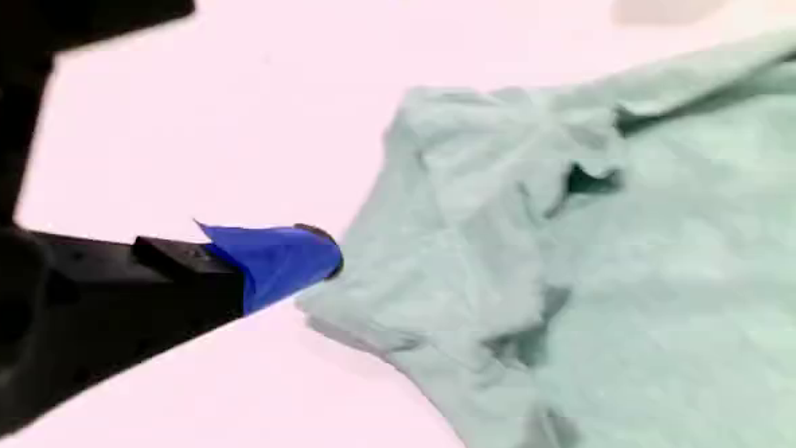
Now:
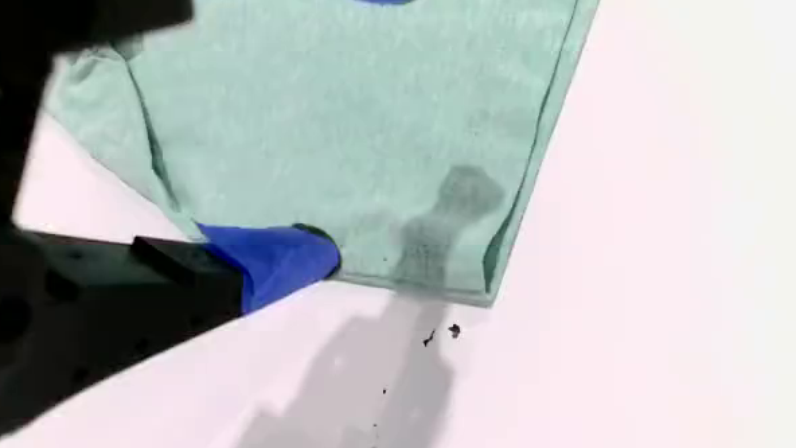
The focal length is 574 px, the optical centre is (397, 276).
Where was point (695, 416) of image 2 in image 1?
out of view
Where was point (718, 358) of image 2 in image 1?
out of view
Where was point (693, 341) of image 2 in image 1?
out of view
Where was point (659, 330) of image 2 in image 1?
out of view
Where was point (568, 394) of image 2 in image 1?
out of view
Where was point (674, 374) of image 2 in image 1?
out of view
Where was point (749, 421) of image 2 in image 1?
out of view
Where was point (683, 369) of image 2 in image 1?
out of view
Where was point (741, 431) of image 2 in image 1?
out of view
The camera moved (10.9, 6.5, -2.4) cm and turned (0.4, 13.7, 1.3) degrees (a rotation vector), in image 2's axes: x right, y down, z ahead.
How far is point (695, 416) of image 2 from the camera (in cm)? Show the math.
Match in image 1: out of view, so can't triangulate
Depth by eye ~ 11.6 cm
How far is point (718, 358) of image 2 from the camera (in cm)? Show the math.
Match in image 1: out of view, so can't triangulate
Depth by eye ~ 11.7 cm
